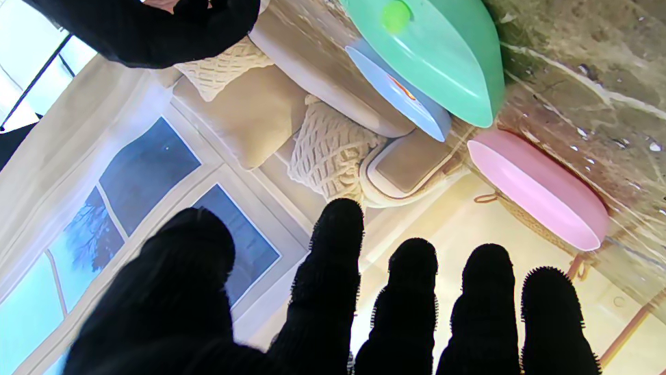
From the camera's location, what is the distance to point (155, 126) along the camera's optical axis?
0.877m

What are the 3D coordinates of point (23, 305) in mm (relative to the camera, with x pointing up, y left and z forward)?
(-252, 658, 841)

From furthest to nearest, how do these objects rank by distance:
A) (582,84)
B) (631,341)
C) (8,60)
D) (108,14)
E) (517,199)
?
(8,60) > (631,341) > (517,199) > (108,14) > (582,84)

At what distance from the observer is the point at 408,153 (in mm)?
666

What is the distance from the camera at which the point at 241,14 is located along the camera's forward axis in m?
0.260

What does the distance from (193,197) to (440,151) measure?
49.0 centimetres

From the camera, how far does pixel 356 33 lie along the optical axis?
391 millimetres

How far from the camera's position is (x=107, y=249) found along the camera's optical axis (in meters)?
0.805

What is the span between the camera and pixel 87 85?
1002 millimetres

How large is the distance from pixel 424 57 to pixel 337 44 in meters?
0.272

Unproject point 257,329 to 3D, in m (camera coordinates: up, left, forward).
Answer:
(-0.238, 0.126, 0.636)

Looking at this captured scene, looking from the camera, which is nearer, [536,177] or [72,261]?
[536,177]

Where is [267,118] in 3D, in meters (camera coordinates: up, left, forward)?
(0.142, 0.134, 0.795)

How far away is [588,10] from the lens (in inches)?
4.81

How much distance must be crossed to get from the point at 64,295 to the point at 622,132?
97.3cm

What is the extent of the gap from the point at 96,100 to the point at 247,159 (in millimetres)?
489

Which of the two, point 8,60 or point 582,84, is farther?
point 8,60

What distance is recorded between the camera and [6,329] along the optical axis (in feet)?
2.751

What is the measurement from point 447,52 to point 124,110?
2.940 feet

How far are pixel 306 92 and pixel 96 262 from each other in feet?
1.845

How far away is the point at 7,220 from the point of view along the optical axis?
3.104 ft

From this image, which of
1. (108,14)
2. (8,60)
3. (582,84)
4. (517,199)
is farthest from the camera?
(8,60)
